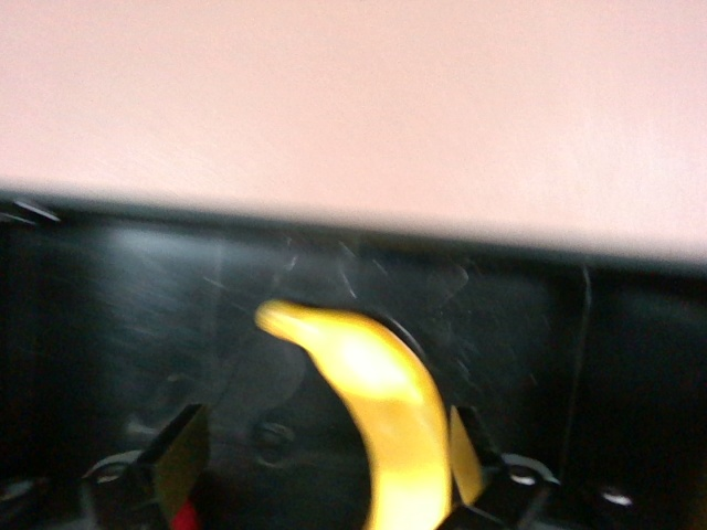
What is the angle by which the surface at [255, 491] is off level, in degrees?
1 deg.
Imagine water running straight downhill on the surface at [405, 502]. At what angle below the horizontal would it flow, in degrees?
12 deg.
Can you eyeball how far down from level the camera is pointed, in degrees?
82 deg.
